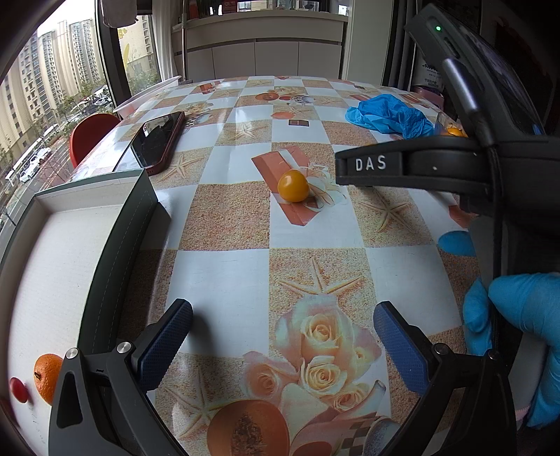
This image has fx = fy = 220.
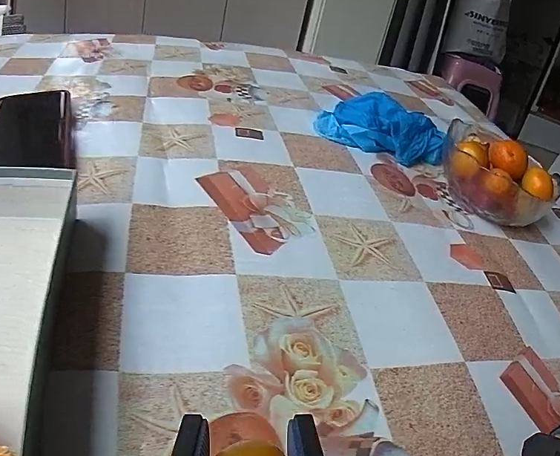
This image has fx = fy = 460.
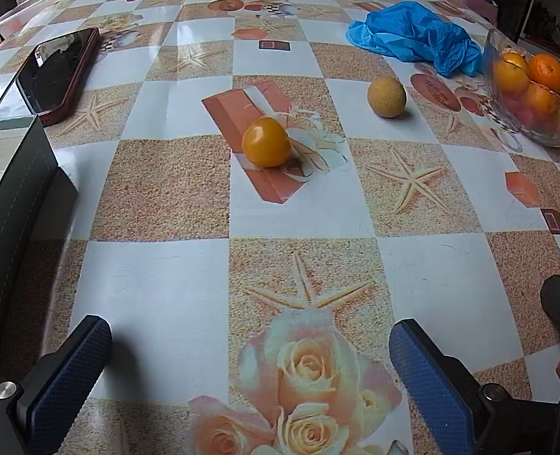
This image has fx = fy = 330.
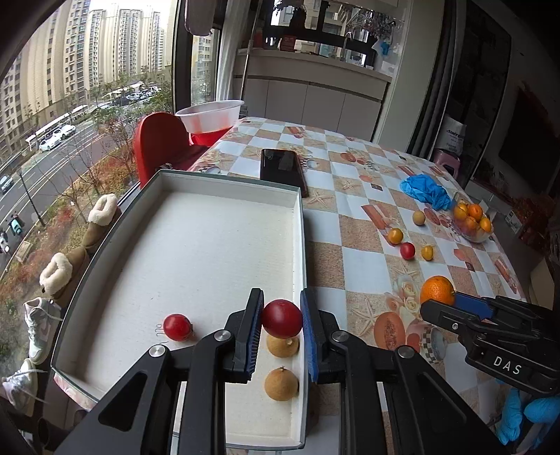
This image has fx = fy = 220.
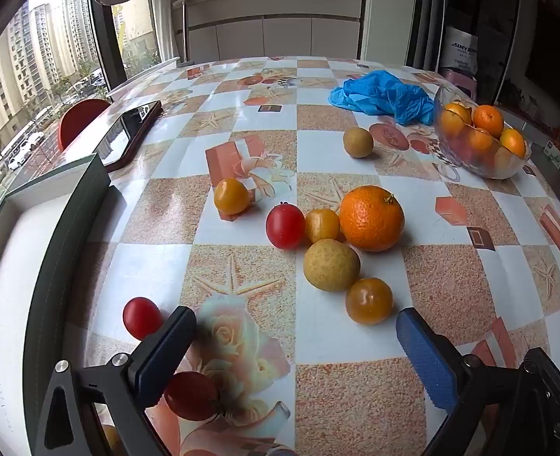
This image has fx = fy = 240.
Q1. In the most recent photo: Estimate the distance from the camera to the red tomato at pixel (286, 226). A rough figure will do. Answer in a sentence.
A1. The z-distance from the camera to the red tomato at pixel (286, 226) is 125 millimetres.

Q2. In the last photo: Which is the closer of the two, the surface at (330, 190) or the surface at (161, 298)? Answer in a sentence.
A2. Looking at the surface at (330, 190) and the surface at (161, 298), the camera sits closer to the surface at (161, 298).

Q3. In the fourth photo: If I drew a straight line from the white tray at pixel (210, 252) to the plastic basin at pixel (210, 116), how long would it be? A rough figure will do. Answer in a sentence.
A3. From the white tray at pixel (210, 252) to the plastic basin at pixel (210, 116) it is 959 millimetres.

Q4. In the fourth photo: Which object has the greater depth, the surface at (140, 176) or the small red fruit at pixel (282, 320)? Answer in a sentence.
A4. Comparing the surface at (140, 176) with the small red fruit at pixel (282, 320), the object at greater depth is the surface at (140, 176).

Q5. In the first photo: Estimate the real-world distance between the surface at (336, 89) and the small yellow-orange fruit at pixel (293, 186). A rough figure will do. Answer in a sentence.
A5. The surface at (336, 89) and the small yellow-orange fruit at pixel (293, 186) are 367 millimetres apart.

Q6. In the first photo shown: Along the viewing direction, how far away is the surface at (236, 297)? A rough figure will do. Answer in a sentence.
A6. The depth at the surface at (236, 297) is 118 millimetres.

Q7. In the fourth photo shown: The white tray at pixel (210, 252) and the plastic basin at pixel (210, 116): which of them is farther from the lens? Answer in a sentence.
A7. Seen from the camera, of the white tray at pixel (210, 252) and the plastic basin at pixel (210, 116) the further one is the plastic basin.

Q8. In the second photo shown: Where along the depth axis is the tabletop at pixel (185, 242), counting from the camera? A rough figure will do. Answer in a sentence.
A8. The depth at the tabletop at pixel (185, 242) is 278 millimetres.

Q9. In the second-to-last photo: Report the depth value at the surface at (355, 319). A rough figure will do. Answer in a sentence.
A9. The estimated depth of the surface at (355, 319) from the camera is 202 millimetres.

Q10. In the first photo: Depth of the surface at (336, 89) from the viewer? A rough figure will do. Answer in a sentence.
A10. The surface at (336, 89) appears at a camera distance of 364 millimetres.

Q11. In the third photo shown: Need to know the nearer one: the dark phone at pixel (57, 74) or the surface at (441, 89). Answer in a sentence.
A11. In the comparison between the dark phone at pixel (57, 74) and the surface at (441, 89), the closer to the camera is the dark phone at pixel (57, 74).

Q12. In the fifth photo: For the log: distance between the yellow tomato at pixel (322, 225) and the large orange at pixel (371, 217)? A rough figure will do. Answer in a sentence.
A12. The direct distance between the yellow tomato at pixel (322, 225) and the large orange at pixel (371, 217) works out to 27 millimetres.

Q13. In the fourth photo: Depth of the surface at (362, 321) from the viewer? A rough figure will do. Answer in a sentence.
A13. The distance between the lens and the surface at (362, 321) is 201 millimetres.

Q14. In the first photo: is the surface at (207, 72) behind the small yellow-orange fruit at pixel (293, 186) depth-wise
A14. Yes

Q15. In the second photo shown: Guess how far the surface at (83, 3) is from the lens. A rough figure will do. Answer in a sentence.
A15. The surface at (83, 3) has a depth from the camera of 1390 millimetres.

